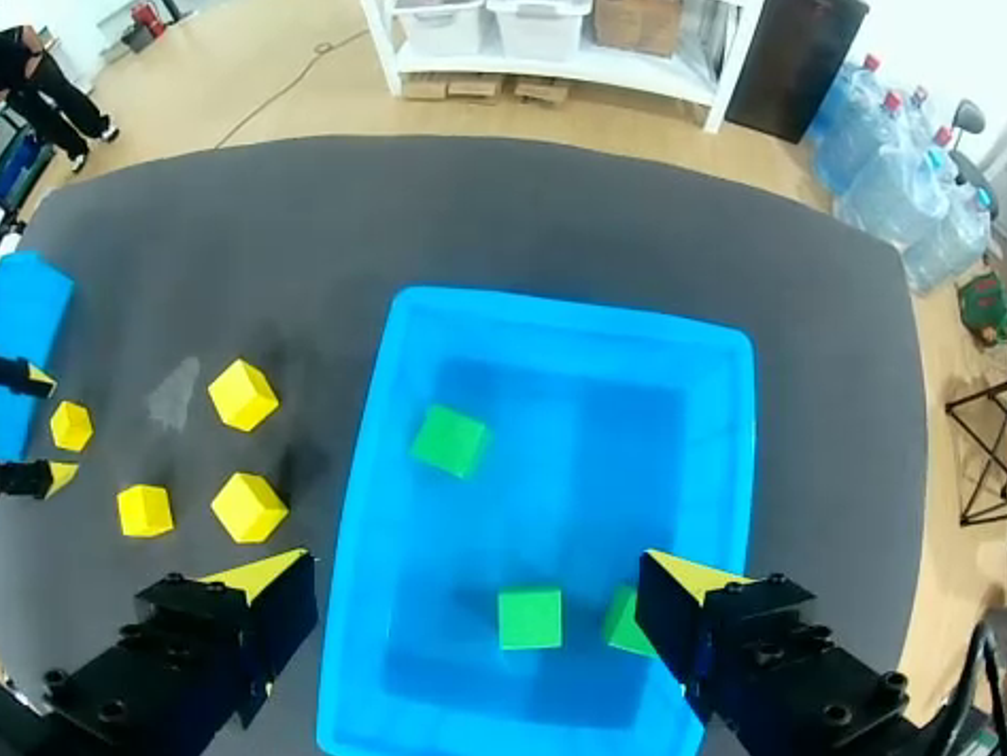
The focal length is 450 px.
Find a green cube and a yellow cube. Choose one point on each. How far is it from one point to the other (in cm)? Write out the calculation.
Green cube: pixel (451, 438), depth ≈ 22.1 cm
Yellow cube: pixel (245, 400), depth ≈ 24.3 cm
Difference across the image ≈ 13.1 cm
Depth difference = 24.3 - 22.1 = 2.2 cm
Distance = √(difference across the image² + depth difference²) = √(13.1² + 2.2²) = 13.3 cm
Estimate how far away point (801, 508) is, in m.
0.227
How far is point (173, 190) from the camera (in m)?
0.346
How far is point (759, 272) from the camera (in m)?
0.266
